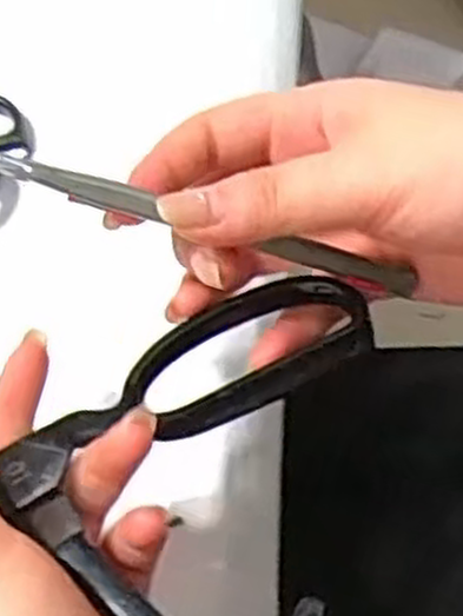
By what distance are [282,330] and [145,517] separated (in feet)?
0.27

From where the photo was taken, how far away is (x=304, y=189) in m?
0.28

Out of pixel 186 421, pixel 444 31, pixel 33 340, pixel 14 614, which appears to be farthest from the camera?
pixel 444 31

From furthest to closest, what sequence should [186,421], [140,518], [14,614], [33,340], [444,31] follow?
[444,31] → [33,340] → [186,421] → [140,518] → [14,614]

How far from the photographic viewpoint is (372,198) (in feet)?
0.90

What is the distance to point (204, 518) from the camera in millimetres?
345

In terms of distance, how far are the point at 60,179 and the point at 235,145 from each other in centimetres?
6.5

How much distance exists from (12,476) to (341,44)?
3.682 feet

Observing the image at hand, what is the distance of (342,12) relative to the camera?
139.9 cm

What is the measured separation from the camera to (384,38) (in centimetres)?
129.9

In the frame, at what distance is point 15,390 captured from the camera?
322mm

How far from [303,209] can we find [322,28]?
109.3cm

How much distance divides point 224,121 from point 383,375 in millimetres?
226

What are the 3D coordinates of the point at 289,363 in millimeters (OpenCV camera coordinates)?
(19, 18, 303)

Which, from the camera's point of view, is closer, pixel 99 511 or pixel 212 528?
pixel 99 511

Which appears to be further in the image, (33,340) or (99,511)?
(33,340)

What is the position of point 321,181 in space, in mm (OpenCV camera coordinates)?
(27, -37, 276)

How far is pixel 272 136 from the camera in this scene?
0.31 metres

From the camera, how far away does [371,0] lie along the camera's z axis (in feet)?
4.53

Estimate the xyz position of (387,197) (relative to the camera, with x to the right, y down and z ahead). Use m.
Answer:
(0.046, -0.033, 0.275)

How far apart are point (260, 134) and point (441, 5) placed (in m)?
1.18

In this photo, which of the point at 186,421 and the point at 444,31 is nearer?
the point at 186,421

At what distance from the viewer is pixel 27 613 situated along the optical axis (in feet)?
0.76
